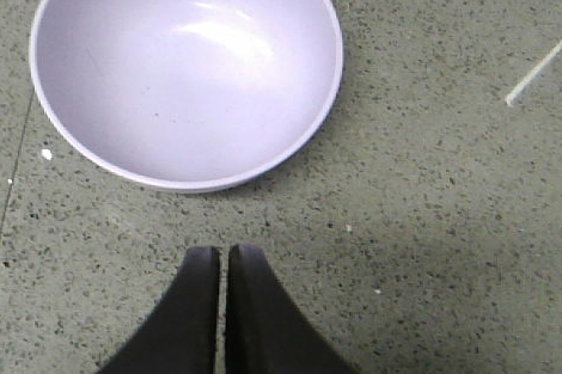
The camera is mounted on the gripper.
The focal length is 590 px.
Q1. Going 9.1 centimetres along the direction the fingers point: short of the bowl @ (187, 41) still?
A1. Yes.

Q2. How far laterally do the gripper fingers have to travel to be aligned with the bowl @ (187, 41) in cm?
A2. 1.8 centimetres left.

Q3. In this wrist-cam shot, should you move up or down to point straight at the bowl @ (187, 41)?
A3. Up.

